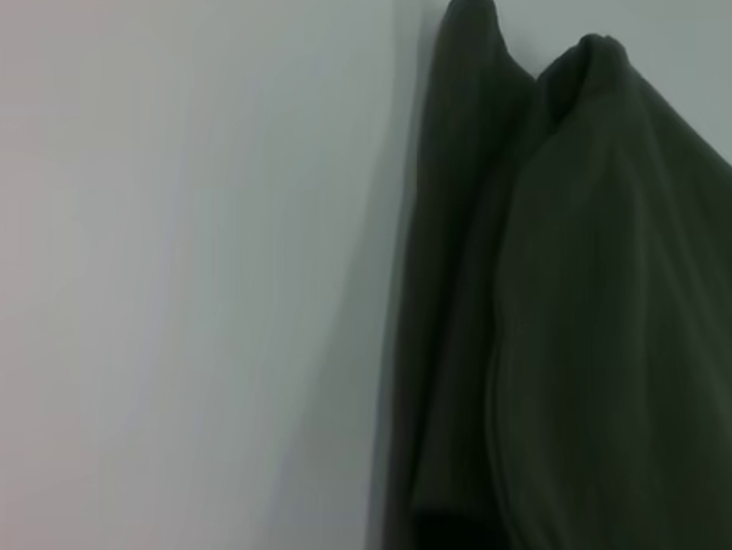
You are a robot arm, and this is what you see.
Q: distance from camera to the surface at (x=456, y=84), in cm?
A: From where the picture was taken, the surface at (x=456, y=84) is about 25.9 centimeters away.
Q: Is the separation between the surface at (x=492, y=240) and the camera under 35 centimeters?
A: yes
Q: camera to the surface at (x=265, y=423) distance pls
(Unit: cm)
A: The estimated depth of the surface at (x=265, y=423) from the camera is 20.8 centimeters.
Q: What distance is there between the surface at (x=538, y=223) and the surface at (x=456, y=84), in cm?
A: The surface at (x=538, y=223) and the surface at (x=456, y=84) are 4.8 centimeters apart.
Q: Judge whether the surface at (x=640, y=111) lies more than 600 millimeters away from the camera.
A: no
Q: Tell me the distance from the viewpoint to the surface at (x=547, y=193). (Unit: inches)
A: The surface at (x=547, y=193) appears at a camera distance of 9.3 inches.
